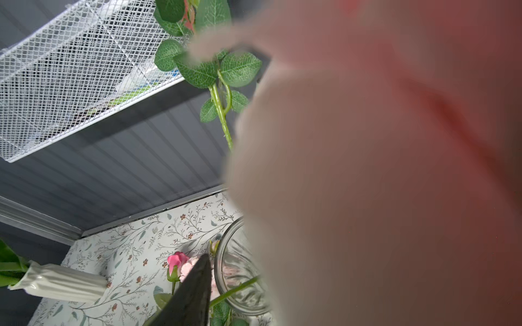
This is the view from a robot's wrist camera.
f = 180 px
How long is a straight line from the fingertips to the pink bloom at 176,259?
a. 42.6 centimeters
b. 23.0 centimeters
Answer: a
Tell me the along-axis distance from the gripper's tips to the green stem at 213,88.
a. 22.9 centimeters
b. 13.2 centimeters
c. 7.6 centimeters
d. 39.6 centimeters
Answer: b
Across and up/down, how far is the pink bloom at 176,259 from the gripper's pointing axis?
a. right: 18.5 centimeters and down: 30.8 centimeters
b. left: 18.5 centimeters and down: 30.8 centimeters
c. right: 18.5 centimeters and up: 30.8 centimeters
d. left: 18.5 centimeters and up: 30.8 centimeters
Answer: b
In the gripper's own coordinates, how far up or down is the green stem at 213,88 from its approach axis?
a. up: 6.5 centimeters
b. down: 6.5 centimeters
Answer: a
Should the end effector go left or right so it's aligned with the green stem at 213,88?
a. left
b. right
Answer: a
